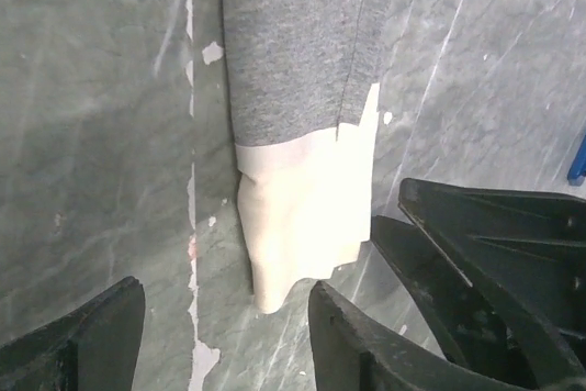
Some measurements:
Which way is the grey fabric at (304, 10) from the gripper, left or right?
right
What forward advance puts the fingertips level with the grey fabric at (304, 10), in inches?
3.3
